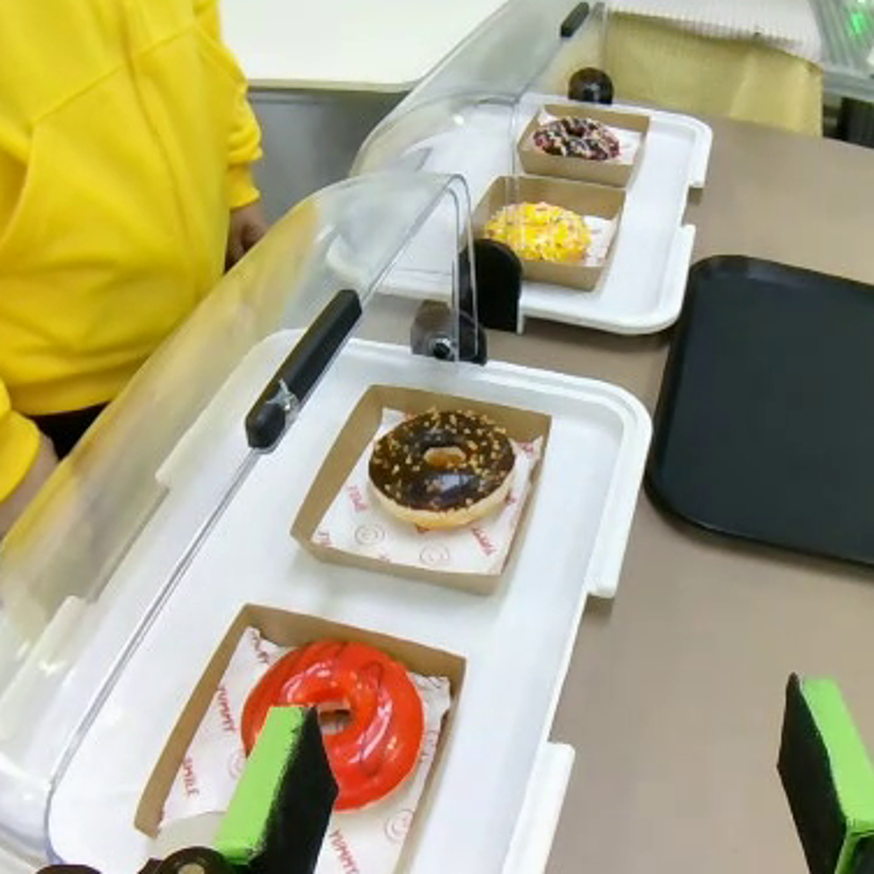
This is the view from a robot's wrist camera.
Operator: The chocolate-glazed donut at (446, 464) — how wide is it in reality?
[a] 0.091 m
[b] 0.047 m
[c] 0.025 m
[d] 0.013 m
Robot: [a]
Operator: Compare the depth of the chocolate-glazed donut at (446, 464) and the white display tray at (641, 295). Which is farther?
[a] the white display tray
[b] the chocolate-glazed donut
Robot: [a]
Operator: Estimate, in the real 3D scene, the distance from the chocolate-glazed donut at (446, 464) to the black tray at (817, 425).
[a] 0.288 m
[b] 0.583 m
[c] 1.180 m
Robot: [a]
